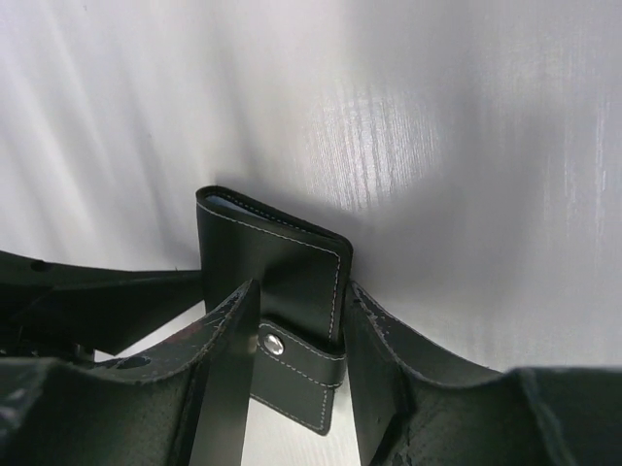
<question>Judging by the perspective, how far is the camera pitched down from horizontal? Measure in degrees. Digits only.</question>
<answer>46</answer>
